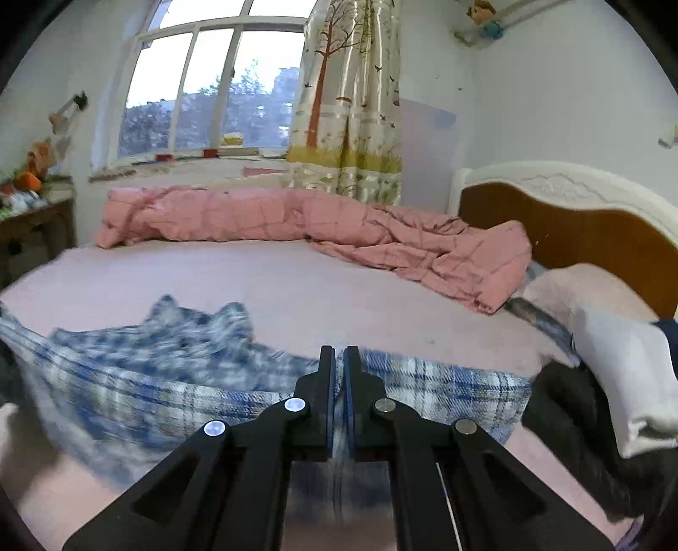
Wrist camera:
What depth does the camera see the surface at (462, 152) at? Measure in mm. approx. 1316 millimeters
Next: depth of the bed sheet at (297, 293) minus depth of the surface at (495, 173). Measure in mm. approx. -484 millimeters
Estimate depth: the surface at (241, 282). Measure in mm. approx. 596 millimeters
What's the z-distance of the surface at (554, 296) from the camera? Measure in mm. approx. 447 millimeters
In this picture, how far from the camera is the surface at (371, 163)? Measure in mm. approx. 1123 millimeters
